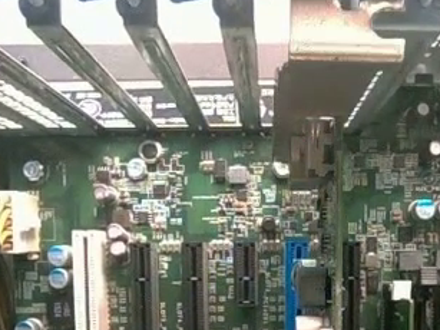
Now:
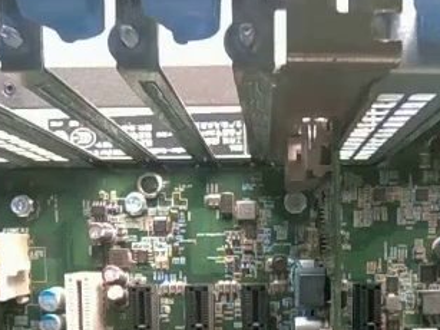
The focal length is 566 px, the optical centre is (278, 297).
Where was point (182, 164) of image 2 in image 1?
[179, 132]
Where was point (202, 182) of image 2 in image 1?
[198, 150]
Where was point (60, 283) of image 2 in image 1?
[68, 241]
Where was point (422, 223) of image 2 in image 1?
[399, 187]
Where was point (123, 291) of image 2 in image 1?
[125, 248]
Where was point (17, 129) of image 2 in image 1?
[34, 91]
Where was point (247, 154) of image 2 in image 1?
[238, 123]
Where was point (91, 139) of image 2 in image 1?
[96, 110]
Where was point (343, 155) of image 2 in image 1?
hidden
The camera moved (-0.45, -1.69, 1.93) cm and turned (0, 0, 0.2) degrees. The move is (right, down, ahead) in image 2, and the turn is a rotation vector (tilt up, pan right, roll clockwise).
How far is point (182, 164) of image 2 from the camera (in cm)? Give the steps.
In image 1: (179, 132)
Lens distortion: small
With the camera's turn undone = (179, 132) rotated by (0, 0, -0.2) degrees = (178, 132)
Disparity in y = 132 - 164 = -32 px
Pixels from centre = 132 - 297 = -165 px
Depth = (focal length × move down - pixels from centre × move ahead) / disparity = (566 × (-1.69) - (-165) × 1.93) / (-32) = (-956.54 - (-318.45)) / (-32) = -638.09 / (-32) = 19.9 cm
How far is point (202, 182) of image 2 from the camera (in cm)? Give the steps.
In image 1: (198, 150)
Lens distortion: small
With the camera's turn undone = (198, 150) rotated by (0, 0, -0.2) degrees = (197, 150)
Disparity in y = 150 - 182 = -32 px
Pixels from centre = 150 - 297 = -147 px
Depth = (focal length × move down - pixels from centre × move ahead) / disparity = (566 × (-1.69) - (-147) × 1.93) / (-32) = (-956.54 - (-283.71)) / (-32) = -672.83 / (-32) = 21.0 cm
